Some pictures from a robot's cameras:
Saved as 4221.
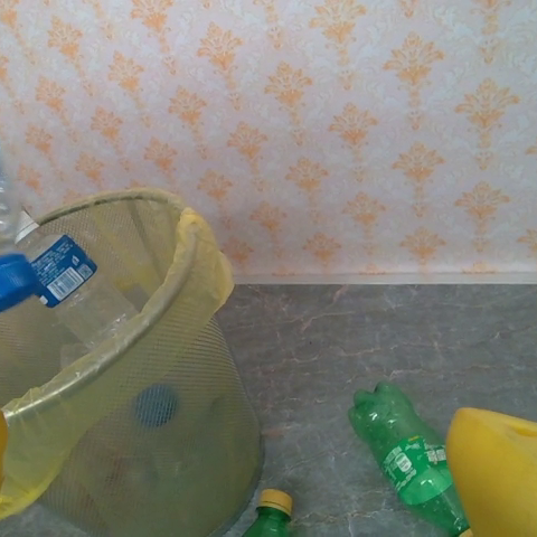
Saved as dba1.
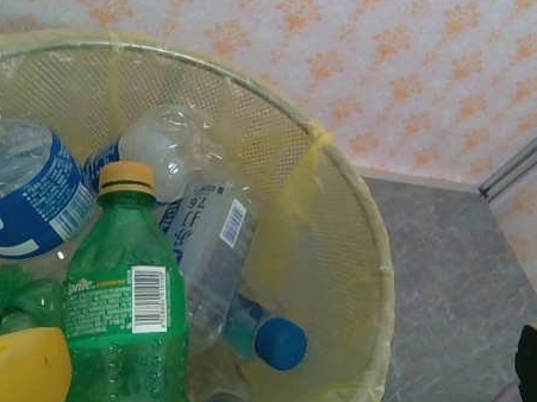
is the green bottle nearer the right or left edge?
left
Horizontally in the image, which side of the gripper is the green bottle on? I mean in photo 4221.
right
